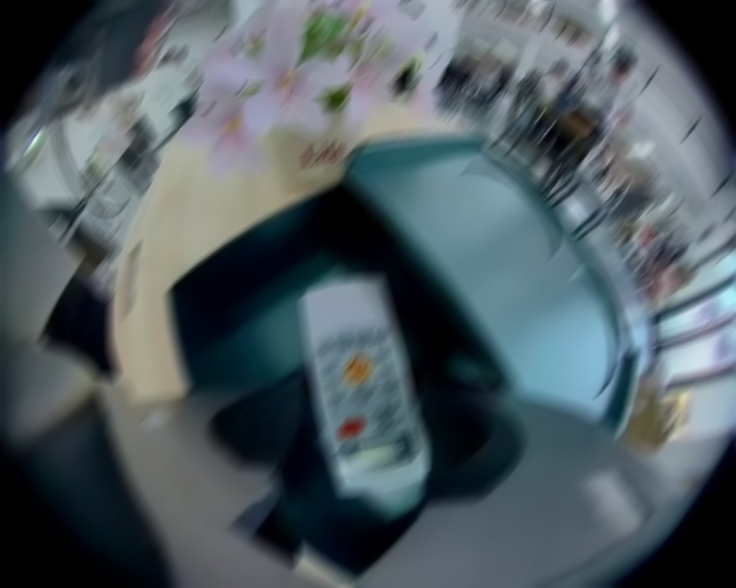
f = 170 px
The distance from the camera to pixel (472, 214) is 11.0 cm.
